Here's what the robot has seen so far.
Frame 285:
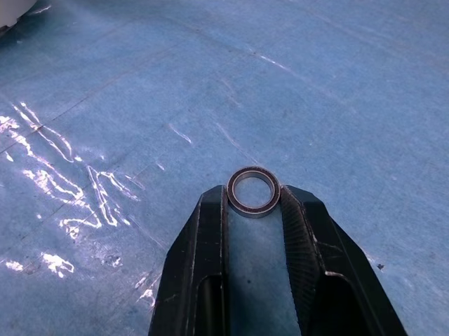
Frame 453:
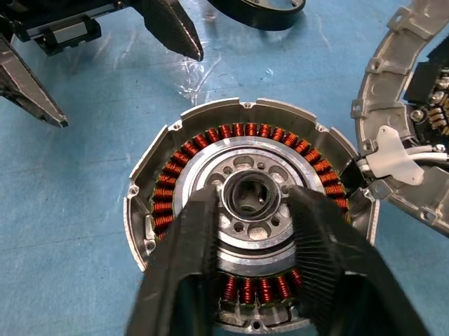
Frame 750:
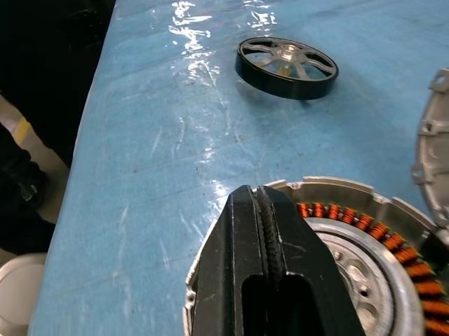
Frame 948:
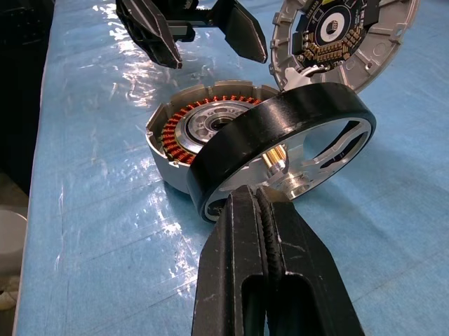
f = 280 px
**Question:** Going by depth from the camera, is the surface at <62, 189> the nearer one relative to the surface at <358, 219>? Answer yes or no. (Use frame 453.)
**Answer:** No.

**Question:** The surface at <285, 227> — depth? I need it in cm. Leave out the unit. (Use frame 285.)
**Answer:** 9.3

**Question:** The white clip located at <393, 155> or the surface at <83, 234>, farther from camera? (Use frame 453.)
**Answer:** surface at <83, 234>

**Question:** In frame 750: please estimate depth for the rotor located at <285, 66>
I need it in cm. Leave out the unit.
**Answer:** 21.9

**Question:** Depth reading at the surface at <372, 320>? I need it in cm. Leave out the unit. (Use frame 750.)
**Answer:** 8.8

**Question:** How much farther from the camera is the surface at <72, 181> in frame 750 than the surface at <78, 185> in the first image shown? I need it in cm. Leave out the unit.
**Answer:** 9.8

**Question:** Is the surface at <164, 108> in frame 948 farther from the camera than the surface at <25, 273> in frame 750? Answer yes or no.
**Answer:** No.

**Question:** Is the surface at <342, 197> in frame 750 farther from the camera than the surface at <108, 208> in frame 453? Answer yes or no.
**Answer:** No.

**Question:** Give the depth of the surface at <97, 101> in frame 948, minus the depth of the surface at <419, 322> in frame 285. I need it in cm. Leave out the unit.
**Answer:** 18.9

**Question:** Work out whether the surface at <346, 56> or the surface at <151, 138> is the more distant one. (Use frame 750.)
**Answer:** surface at <346, 56>

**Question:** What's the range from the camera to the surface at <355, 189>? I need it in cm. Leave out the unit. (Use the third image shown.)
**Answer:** 11.9

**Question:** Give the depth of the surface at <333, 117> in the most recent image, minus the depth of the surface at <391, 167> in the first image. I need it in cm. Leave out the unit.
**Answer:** -2.1

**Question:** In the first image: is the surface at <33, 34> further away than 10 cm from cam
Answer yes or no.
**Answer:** Yes.

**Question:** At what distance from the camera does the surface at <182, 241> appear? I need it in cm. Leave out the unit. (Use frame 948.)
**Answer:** 15.7

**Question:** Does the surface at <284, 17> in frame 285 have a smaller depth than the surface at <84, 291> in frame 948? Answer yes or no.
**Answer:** No.

